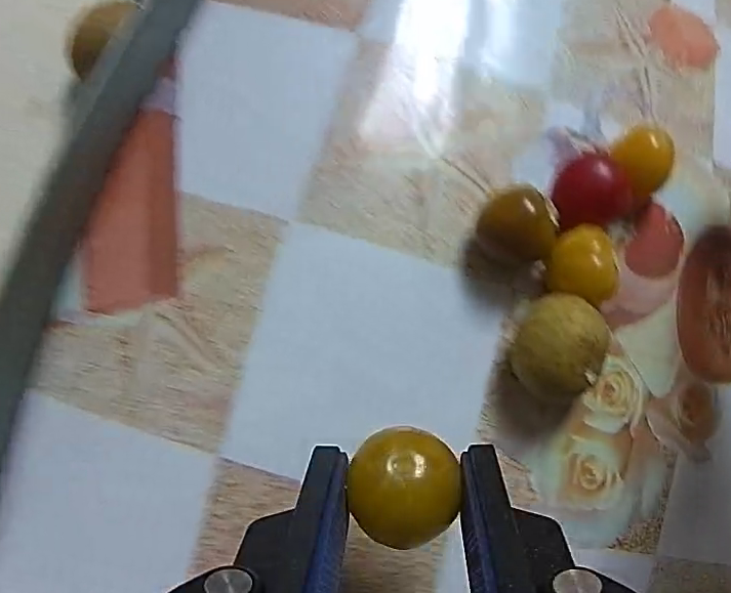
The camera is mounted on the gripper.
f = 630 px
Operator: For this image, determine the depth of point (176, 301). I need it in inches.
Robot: 6.5
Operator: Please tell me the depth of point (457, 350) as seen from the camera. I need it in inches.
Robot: 6.7
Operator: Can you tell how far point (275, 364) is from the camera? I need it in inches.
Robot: 6.5
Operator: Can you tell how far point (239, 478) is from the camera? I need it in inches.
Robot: 6.2
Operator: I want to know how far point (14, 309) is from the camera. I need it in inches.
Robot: 5.4
